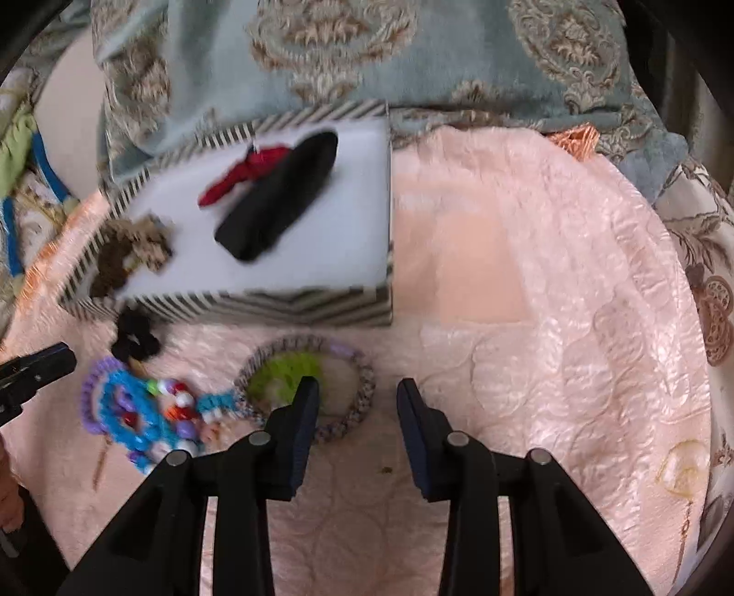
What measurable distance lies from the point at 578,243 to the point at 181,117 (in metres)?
0.500

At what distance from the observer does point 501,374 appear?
11.8 cm

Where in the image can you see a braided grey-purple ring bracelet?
(358,394)

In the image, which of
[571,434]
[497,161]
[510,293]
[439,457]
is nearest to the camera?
[439,457]

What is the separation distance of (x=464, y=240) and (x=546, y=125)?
0.691 ft

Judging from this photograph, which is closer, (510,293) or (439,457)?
(439,457)

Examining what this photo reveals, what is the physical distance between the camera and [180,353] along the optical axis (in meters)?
0.152

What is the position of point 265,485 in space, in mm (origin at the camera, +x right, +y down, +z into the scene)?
(-25, 47, 64)

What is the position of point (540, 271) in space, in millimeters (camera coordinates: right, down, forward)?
(116, -26, 147)

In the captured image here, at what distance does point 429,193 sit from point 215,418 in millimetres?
205

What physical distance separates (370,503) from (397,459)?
22 mm

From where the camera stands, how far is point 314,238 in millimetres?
178

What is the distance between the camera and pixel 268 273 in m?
0.170

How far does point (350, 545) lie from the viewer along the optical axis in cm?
8.6

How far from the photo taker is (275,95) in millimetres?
248

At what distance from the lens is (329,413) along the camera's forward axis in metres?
0.121

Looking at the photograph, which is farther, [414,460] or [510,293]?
[510,293]

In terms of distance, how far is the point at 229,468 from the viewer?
0.062 metres
